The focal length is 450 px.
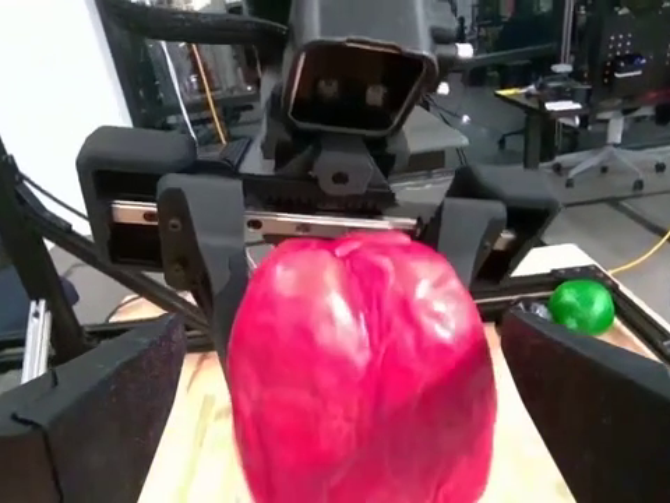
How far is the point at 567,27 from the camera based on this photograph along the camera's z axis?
318.5 centimetres

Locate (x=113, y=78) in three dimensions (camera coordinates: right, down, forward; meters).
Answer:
(-1.612, -1.255, 3.175)

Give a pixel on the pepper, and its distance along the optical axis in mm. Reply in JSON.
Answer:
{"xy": [362, 365], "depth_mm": 96}

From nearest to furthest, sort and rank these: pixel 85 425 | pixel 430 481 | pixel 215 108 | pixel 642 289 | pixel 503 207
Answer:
pixel 85 425 → pixel 430 481 → pixel 503 207 → pixel 642 289 → pixel 215 108

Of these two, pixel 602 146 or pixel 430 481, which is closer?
pixel 430 481

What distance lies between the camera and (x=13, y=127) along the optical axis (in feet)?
7.930

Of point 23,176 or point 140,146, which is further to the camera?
point 23,176

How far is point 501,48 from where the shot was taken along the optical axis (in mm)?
3321

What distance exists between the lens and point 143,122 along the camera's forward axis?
3.401m

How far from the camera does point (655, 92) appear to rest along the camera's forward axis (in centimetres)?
199.6

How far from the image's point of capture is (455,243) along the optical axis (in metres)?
0.167

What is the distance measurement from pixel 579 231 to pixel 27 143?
322.7cm

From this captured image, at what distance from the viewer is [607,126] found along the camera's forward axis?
10.807 ft

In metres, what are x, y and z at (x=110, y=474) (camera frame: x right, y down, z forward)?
(-0.037, 0.037, 0.071)

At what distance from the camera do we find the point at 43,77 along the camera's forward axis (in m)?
2.617

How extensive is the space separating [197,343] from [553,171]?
11.175ft

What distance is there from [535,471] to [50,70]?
3246 millimetres

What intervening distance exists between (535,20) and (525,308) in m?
3.420
